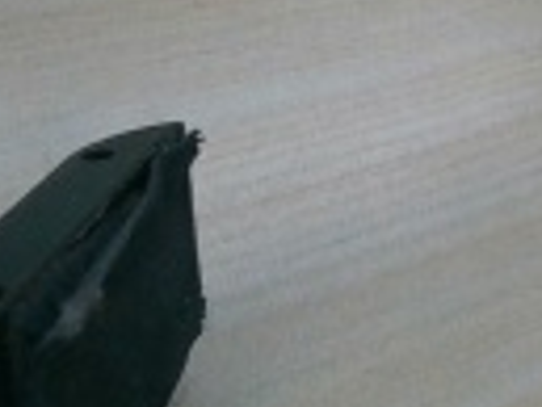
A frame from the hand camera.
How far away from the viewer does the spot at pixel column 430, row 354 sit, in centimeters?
That's 13.5cm.
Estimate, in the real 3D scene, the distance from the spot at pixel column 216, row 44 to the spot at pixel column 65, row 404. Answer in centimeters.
Just about 8.2cm.
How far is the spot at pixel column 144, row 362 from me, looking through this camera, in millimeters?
Depth: 89mm.
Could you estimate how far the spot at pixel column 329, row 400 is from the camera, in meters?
Looks like 0.129m.
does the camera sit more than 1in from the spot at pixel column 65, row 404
yes
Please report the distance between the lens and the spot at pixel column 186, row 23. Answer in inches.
About 5.7in from the camera.
